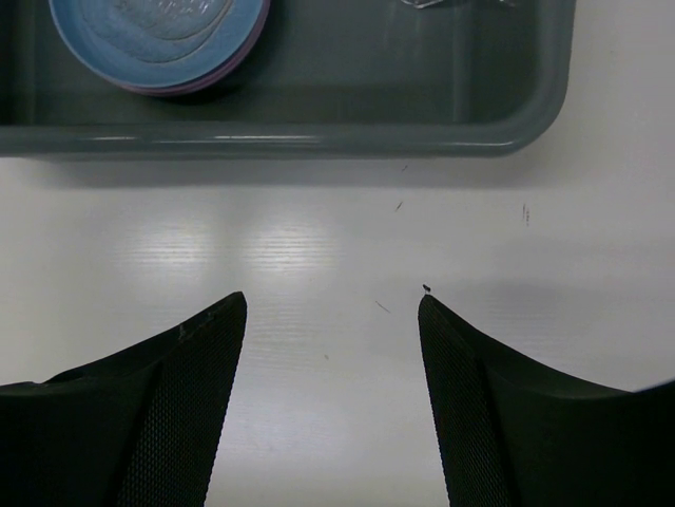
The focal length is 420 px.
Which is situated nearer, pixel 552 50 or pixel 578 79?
pixel 552 50

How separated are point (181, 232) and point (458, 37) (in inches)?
12.82

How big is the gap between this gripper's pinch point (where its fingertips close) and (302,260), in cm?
25.4

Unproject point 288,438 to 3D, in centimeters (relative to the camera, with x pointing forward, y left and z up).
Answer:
(39.8, 5.7, -18.2)

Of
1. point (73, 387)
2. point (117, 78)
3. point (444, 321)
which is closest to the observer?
point (73, 387)

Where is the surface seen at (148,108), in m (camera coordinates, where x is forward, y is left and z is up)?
(0.407, 0.197, 0.141)

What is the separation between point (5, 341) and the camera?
16.54 inches

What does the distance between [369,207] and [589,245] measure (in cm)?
20.8

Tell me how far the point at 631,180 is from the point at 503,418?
404 millimetres

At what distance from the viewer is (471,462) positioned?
87 millimetres

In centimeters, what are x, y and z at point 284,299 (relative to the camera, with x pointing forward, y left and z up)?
(40.1, 6.1, -4.7)

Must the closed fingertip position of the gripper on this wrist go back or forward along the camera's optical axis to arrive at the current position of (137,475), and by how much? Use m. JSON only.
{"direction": "back", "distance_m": 0.074}

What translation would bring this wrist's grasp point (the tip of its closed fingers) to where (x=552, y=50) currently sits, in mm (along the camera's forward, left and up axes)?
(95, -128, 138)

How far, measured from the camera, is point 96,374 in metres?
0.08

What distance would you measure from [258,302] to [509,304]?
9.39 inches

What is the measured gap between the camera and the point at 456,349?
9.7 centimetres

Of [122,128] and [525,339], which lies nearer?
[122,128]

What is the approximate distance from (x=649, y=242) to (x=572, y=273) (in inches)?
2.99

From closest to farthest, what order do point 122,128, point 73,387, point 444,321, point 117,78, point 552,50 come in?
1. point 73,387
2. point 444,321
3. point 552,50
4. point 122,128
5. point 117,78

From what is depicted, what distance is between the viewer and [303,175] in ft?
1.32

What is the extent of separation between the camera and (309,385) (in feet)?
1.30

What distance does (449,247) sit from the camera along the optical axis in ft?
1.28

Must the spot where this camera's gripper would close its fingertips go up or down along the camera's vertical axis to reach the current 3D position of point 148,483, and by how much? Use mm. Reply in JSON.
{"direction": "down", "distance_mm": 26}

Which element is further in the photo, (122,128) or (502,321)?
(502,321)

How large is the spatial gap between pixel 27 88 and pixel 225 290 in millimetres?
288

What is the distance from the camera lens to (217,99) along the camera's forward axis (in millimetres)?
403

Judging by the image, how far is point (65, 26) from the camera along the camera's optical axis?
14.39 inches
